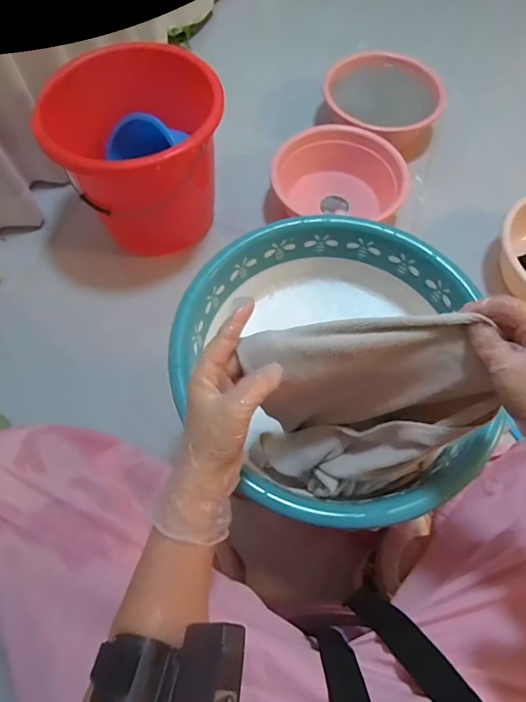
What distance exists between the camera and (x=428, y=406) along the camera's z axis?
1.393 ft

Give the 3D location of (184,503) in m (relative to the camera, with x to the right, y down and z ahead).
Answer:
(-0.056, 0.108, 0.312)

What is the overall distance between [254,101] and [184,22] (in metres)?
0.537

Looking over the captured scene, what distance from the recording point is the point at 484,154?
2028 mm

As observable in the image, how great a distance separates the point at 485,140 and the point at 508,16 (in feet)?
1.486

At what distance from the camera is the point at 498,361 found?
326mm

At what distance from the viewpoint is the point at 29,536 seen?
367 mm

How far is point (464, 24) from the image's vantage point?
5.879 ft

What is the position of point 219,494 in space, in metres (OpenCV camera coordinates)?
(-0.033, 0.108, 0.332)

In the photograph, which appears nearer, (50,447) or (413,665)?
(413,665)

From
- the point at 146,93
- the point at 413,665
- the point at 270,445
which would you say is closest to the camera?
the point at 413,665

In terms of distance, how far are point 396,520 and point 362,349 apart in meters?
0.175

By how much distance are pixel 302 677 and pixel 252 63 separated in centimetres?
197.3

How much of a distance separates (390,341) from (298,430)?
165 mm

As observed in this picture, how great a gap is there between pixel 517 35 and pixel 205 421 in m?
2.291

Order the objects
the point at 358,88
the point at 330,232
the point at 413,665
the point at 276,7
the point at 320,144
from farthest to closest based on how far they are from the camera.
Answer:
1. the point at 276,7
2. the point at 358,88
3. the point at 320,144
4. the point at 330,232
5. the point at 413,665

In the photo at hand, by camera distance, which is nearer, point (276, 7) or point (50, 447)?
point (50, 447)

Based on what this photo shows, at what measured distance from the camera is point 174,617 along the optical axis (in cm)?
28.7

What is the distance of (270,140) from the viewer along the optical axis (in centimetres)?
194.7

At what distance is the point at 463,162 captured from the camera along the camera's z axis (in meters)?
2.053

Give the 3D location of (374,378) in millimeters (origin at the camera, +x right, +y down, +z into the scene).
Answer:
(99, 25, 387)

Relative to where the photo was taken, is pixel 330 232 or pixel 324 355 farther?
pixel 330 232

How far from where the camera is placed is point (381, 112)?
3.755ft
